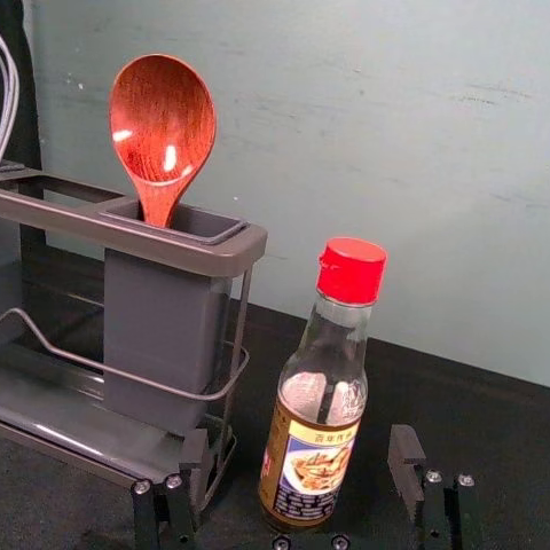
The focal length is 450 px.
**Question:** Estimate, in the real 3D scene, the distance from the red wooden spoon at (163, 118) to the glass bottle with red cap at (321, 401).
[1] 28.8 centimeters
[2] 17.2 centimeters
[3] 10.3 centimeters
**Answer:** 2

